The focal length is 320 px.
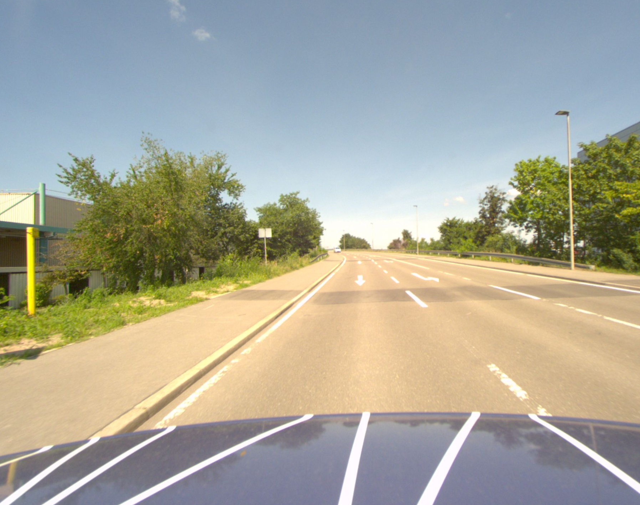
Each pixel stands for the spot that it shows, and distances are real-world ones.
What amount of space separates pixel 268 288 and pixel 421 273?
33.0 feet

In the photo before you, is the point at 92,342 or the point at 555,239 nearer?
the point at 92,342

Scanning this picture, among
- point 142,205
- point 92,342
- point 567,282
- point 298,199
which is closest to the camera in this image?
point 92,342

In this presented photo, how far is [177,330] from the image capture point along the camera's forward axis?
704cm

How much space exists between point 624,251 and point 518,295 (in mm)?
8558

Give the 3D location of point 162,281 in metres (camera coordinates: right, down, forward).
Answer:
(-7.12, 1.36, 16.35)

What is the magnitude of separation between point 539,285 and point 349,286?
789cm

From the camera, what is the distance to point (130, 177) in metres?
17.0

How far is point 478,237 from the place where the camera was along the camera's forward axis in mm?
34200

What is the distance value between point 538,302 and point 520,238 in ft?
71.5

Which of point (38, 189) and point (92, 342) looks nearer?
point (92, 342)

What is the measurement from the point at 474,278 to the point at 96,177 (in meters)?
16.3

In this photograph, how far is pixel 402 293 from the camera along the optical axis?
11358mm

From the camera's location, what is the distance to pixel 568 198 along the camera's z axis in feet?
53.0

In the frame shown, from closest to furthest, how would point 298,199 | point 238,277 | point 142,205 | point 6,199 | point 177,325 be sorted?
point 177,325 → point 142,205 → point 238,277 → point 6,199 → point 298,199

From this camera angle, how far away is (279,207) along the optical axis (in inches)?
1709

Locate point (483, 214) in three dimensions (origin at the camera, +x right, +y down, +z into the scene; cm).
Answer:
(1690, -390, 3113)

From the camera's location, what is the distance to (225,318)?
8.03 metres

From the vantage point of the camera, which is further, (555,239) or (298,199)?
(298,199)

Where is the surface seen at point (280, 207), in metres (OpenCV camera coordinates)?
(-4.74, -5.88, 43.29)

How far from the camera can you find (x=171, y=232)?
14.2 m

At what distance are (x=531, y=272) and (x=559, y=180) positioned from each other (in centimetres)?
794

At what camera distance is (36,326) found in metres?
7.45
